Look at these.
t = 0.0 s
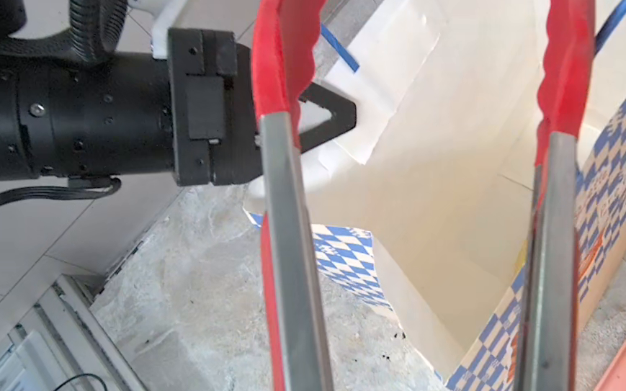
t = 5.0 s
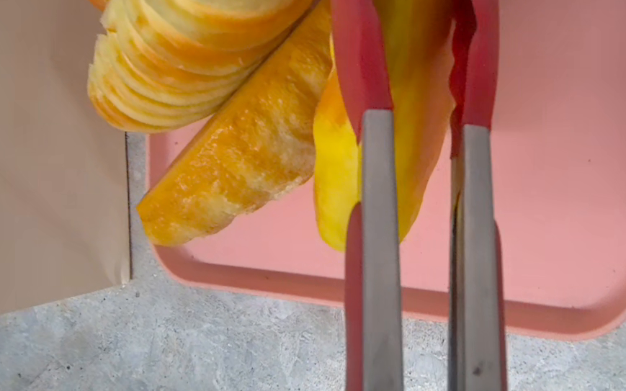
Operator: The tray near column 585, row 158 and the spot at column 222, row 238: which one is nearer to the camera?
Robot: The tray near column 585, row 158.
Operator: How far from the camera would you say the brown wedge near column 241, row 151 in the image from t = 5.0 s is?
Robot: 20.6 centimetres.
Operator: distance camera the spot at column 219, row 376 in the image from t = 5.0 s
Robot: 30.8 centimetres.
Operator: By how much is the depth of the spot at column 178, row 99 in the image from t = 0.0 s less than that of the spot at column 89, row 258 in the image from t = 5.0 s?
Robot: 9.0 centimetres.
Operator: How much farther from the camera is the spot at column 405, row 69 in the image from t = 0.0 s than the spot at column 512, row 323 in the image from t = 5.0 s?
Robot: 12.1 centimetres.
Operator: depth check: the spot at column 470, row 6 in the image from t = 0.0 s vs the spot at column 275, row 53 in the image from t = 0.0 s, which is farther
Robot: The spot at column 470, row 6 in the image from t = 0.0 s.
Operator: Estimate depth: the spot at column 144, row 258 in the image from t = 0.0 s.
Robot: 68.1 centimetres.
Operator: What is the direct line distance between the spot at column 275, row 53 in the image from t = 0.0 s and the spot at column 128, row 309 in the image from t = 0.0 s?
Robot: 60.5 centimetres.
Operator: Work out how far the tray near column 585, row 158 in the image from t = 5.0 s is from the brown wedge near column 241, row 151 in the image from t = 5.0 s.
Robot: 14.3 centimetres.
